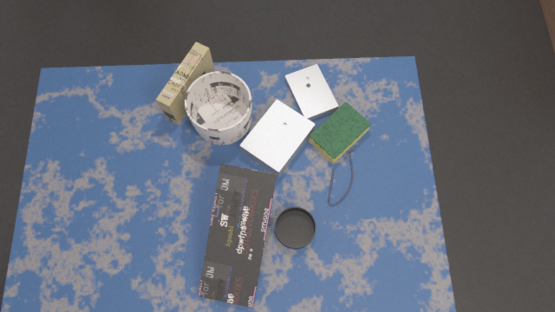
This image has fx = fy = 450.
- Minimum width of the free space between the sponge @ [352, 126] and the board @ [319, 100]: 0.006 m
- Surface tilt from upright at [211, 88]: 4°
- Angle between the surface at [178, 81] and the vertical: 89°
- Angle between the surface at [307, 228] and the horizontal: 0°
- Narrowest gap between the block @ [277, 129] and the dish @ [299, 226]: 0.073 m
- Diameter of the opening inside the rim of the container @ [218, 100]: 0.127 m
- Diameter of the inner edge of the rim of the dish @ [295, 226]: 0.077 m
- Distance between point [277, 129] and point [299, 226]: 0.206 m
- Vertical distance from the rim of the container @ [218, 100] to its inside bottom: 0.085 m
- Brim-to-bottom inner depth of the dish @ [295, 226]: 0.021 m
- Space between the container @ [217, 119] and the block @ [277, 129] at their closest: 0.013 m
